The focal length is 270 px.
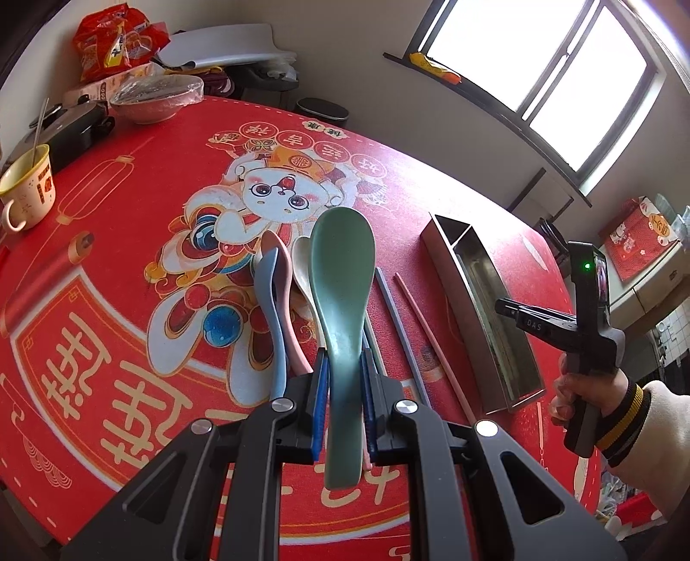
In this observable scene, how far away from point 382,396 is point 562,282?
2.401 feet

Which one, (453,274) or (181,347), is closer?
(181,347)

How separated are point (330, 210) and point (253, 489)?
0.127 meters

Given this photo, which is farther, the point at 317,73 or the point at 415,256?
the point at 317,73

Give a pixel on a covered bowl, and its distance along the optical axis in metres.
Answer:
(154, 96), 0.281 metres

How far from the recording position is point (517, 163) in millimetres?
1094

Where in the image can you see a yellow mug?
(25,190)

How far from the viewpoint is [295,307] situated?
24.5cm

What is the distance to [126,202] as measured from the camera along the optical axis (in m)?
0.235

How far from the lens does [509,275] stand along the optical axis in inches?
16.70

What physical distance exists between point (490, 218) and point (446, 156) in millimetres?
835

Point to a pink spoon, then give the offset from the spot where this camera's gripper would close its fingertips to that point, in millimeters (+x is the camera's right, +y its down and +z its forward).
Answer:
(282,276), offset (-52, -44, 94)

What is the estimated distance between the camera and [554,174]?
3.502 feet

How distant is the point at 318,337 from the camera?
235 mm

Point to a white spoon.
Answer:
(302, 272)

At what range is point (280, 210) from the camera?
1.015 feet

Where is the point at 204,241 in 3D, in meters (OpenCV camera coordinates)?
(-0.144, -0.048, 0.248)

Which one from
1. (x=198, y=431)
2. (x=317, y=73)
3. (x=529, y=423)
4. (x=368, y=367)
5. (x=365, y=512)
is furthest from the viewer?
(x=317, y=73)

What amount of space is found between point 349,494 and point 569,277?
2.122 m

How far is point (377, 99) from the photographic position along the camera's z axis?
3.248ft

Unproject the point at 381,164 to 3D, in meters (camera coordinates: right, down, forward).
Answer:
(0.076, -0.238, 0.474)

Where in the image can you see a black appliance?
(68, 130)

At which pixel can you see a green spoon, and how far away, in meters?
(342, 276), 0.127 meters
